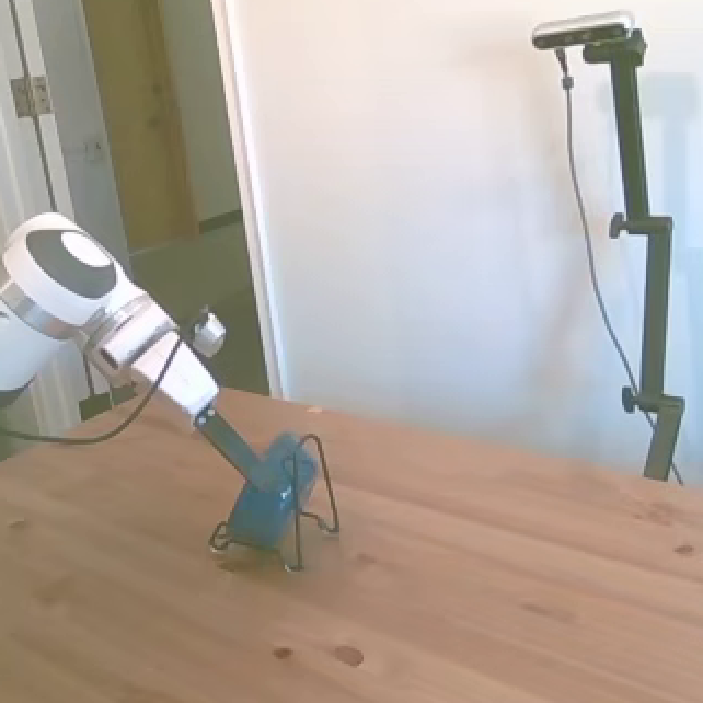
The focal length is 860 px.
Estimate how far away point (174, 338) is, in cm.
77.6
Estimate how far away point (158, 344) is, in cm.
77.5
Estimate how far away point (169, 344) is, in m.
0.773
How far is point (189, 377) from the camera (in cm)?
76.2
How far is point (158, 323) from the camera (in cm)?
78.5
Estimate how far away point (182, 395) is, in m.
0.757
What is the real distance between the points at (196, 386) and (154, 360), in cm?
4.5
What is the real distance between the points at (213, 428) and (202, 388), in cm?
8.5
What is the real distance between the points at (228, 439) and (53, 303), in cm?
21.7
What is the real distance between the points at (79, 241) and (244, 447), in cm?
25.1
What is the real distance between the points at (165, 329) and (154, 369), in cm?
4.4
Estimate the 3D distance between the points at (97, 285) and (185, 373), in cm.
11.0
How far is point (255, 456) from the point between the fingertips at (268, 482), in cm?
3.1
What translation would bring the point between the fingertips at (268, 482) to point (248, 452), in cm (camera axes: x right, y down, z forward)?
-1.9, -3.2, -0.8
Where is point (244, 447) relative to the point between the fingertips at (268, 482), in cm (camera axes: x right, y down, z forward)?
-2.3, -3.6, -0.9
